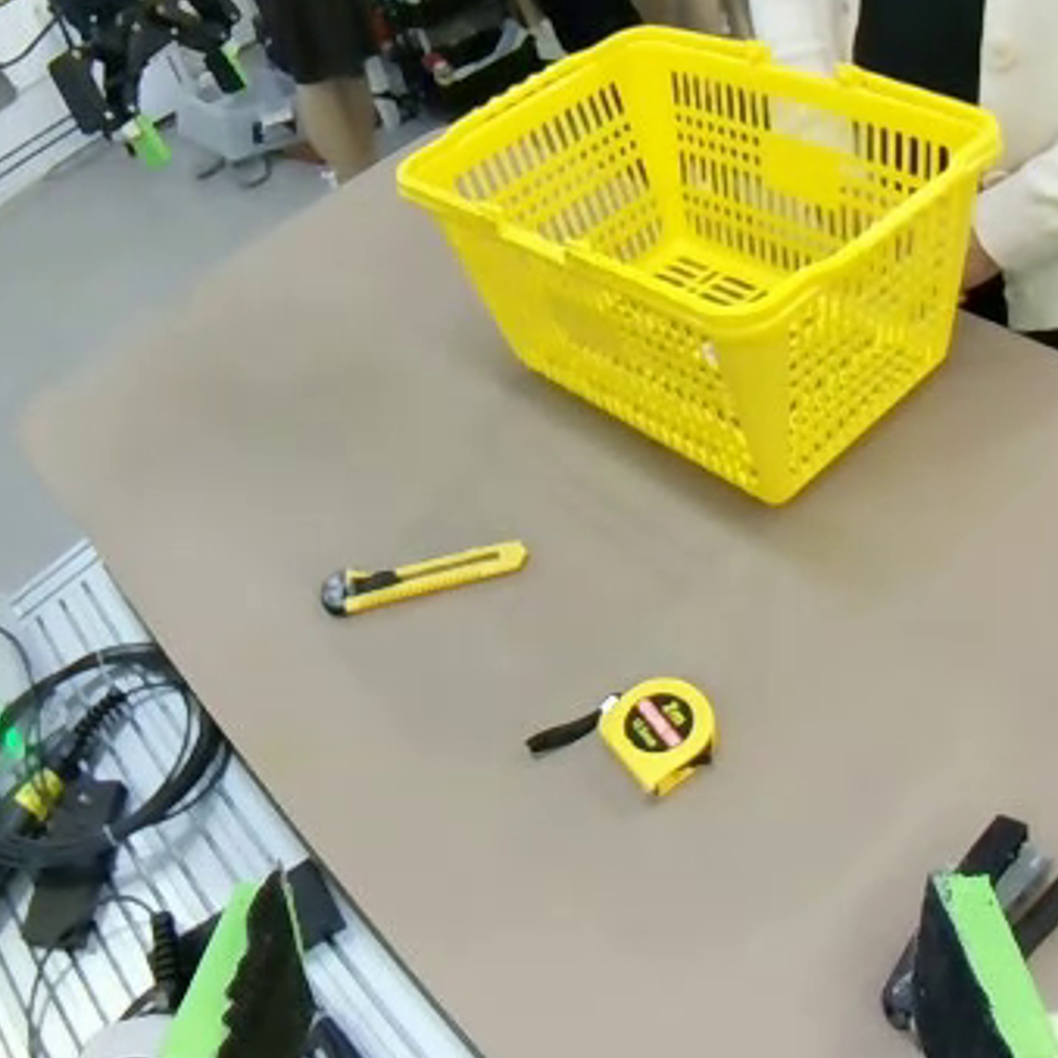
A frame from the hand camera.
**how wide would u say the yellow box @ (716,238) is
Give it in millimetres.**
391 millimetres

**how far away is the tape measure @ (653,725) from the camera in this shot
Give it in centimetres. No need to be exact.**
62 centimetres

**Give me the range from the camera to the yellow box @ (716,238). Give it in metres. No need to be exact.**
0.91 metres

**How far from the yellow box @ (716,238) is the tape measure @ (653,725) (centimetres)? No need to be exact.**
46 centimetres

